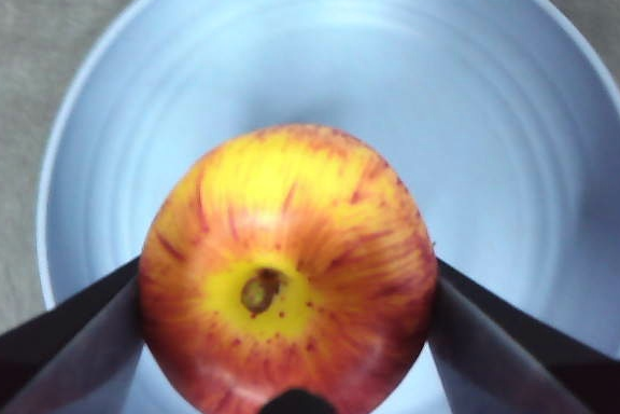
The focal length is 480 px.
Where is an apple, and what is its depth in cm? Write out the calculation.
Position in the image: (286, 277)
Edge pixels: (139, 283), (436, 269)
Size in the image = sqrt((436 - 139)**2 + (283 - 269)**2) = 297 px
Actual size ~ 6.6 cm
Distance = focal length * actual size / size in the image = 480 * 6.6 / 297 = 10.7 cm
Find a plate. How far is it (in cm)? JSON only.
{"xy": [384, 32], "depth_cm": 18.4}
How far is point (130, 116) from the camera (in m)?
0.179
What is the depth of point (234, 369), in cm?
9.9
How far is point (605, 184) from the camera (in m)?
0.164
